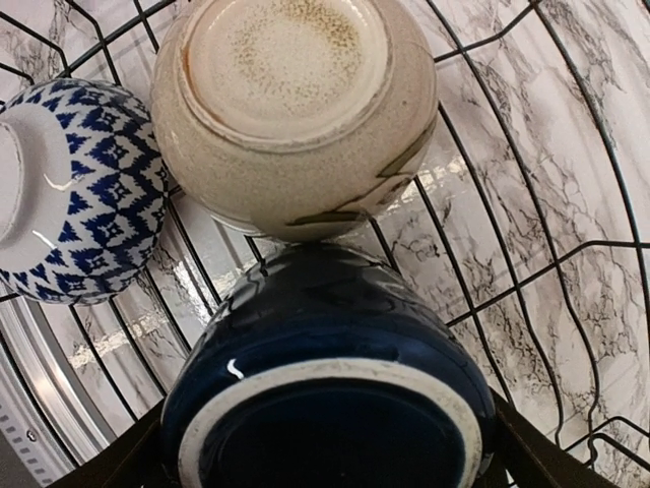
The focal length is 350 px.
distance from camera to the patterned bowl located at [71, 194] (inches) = 4
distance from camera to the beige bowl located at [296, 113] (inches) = 3
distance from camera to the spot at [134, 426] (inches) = 3
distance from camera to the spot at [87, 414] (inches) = 7
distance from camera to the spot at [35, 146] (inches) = 4
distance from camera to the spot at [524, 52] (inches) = 7
